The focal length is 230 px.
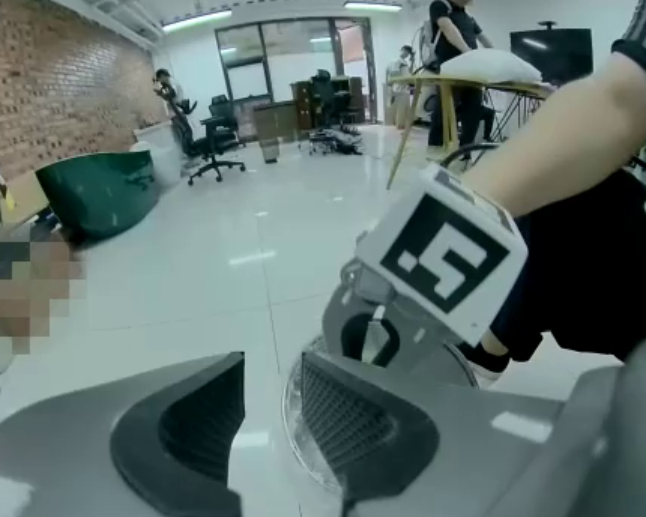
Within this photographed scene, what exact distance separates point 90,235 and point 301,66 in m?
4.943

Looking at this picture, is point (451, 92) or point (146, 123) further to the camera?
point (146, 123)

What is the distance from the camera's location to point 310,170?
2.105 meters

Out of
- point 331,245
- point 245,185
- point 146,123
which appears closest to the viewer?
point 331,245

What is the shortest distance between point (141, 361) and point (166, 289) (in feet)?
1.178

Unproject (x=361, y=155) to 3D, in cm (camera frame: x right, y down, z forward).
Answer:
(47.2, -117.2, 251.4)

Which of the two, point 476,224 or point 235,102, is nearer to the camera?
point 476,224

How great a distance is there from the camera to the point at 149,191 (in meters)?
1.573

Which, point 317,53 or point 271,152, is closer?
point 271,152

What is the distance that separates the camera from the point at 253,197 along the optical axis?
5.325 ft

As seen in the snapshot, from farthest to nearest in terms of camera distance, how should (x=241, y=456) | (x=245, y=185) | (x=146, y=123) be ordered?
(x=146, y=123) > (x=245, y=185) > (x=241, y=456)

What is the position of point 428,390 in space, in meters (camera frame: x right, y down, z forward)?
(0.041, 0.048, 0.078)

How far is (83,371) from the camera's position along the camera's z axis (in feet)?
1.520

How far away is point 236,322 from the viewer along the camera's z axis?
704 mm

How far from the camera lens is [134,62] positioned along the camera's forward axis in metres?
2.030

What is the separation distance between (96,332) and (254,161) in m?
2.623

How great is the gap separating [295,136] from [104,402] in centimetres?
430.8

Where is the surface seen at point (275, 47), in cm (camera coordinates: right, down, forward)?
(-73.1, -430.3, 350.1)

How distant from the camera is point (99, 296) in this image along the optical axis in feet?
2.486

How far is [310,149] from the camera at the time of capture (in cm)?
289.5

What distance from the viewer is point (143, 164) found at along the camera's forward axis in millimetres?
1470

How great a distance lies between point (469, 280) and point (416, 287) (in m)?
0.030

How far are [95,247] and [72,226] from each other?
0.822 ft
